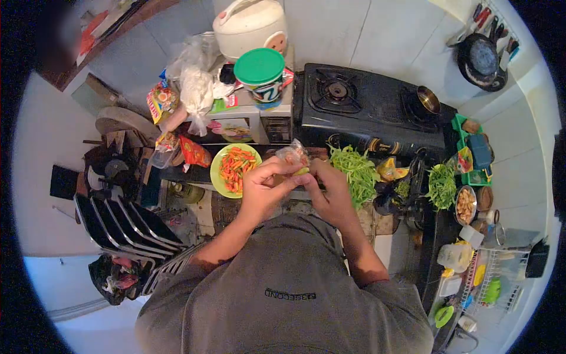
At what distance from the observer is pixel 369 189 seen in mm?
617

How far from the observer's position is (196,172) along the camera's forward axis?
1.339 meters

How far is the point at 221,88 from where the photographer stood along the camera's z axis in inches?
18.39

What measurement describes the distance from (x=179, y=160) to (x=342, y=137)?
746 millimetres

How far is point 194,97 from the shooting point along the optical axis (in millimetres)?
426

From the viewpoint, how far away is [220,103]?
0.485 meters

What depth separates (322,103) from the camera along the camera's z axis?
67.1 centimetres

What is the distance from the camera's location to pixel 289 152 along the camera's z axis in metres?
0.697

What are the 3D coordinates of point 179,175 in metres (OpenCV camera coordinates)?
(-0.888, -0.003, 1.266)

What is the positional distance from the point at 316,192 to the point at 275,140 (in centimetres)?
42.0

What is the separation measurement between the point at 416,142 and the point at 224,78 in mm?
777

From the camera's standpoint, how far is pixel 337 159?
2.028 ft

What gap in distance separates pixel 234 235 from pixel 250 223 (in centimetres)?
5.1

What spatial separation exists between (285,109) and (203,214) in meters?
1.392

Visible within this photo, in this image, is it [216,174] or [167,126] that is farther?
[216,174]

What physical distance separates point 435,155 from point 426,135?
0.131 meters

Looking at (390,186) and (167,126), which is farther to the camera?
(390,186)

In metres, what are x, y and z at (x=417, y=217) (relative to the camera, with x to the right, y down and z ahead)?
(1.030, 0.335, 1.175)

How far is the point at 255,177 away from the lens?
287 mm

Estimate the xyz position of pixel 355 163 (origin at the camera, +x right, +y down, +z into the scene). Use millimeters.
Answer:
(228, -41, 603)
